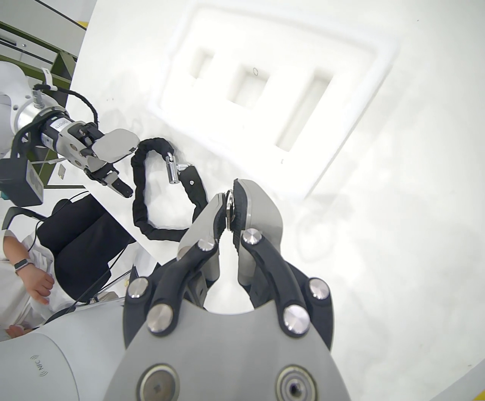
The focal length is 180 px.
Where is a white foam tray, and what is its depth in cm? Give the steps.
Pixel: (271, 88)
Edge pixels: (218, 154), (304, 13)
Span in pixels = sqrt((304 - 218)**2 + (154 - 13)**2) = 165 px
Actual span ~ 20.1 cm
Distance from the camera = focal length * actual span / span in pixels = 180 * 20.1 / 165 = 21.9 cm
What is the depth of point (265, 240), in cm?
8.5
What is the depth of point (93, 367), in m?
0.284
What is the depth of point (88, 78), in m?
0.444
